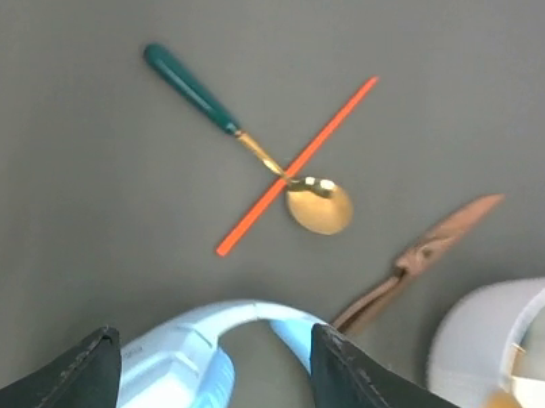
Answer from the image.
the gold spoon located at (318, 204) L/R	Right.
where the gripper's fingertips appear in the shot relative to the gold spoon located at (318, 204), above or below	Below.
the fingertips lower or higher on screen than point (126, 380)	Higher.
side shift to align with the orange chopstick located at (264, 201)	3.6 cm to the right.
